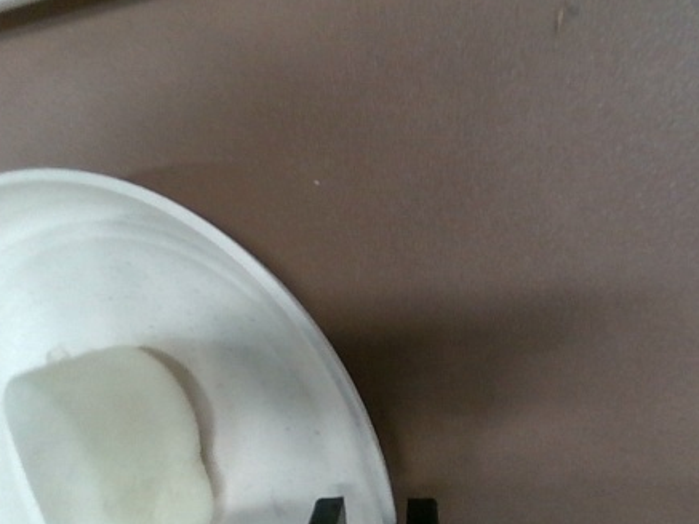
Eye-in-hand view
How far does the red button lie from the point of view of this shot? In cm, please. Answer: not found
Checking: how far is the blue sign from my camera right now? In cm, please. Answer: no blue sign in view
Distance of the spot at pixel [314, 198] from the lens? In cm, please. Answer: 16.9 centimeters
